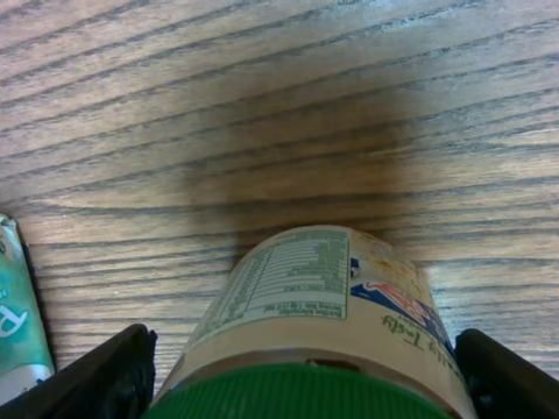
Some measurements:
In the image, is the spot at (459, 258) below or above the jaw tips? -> above
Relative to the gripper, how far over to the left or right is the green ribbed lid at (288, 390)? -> left by 3 mm
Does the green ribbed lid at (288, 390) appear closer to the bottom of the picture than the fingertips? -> yes
